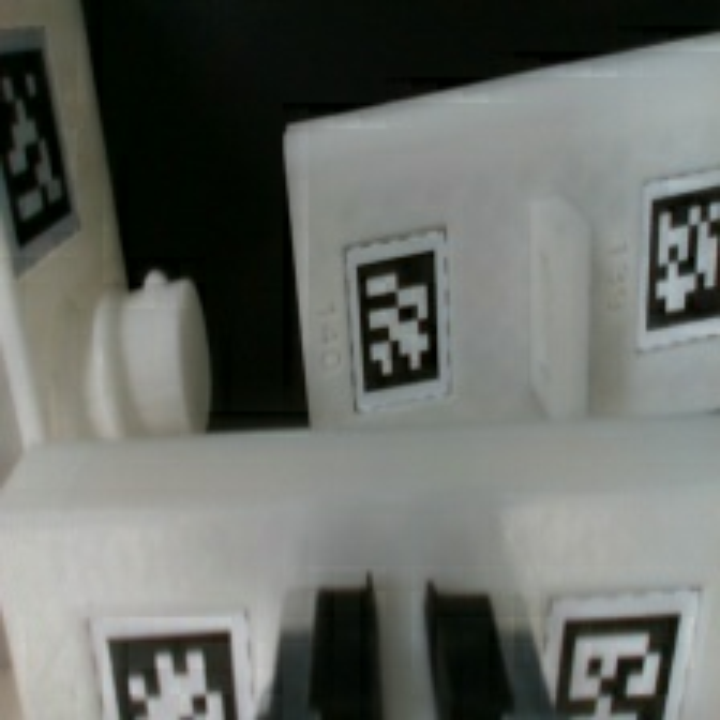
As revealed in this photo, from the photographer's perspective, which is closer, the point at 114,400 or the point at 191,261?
the point at 114,400

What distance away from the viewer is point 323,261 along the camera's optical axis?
128 millimetres

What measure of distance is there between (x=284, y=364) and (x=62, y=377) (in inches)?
2.24

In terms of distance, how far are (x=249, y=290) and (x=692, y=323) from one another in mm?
118

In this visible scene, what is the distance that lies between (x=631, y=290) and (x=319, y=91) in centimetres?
8.5

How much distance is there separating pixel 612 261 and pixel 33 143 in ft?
0.438

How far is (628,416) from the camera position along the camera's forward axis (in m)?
0.138

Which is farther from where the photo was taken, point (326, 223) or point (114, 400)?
point (326, 223)

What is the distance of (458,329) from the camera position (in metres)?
0.132

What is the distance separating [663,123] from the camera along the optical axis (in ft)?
0.407

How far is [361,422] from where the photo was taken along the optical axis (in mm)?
136

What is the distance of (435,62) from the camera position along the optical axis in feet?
0.429

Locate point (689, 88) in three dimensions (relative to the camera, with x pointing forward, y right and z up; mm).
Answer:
(123, 78, 36)

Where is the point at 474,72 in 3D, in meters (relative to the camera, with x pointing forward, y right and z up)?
(0.131, 0.028, 0.041)

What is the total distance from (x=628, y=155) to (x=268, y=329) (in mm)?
97

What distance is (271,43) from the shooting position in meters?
0.129

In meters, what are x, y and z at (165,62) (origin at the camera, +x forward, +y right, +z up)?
(0.129, -0.050, 0.041)

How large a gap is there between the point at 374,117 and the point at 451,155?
2.0cm

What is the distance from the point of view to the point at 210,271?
13.9 cm

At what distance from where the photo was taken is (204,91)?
0.130 meters

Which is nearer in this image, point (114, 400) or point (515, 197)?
point (114, 400)
